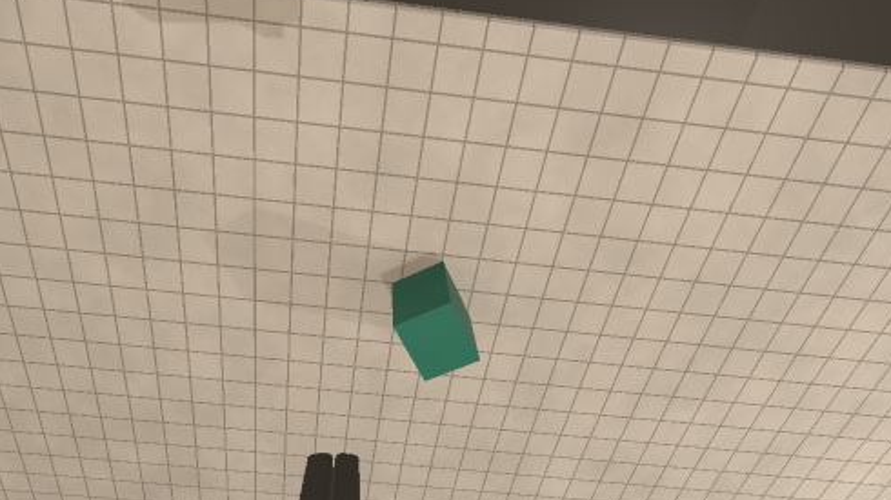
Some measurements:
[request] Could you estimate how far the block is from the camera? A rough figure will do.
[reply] 16 in.
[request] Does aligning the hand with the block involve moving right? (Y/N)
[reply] Y.
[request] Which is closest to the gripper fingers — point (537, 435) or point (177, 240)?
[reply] Point (177, 240).
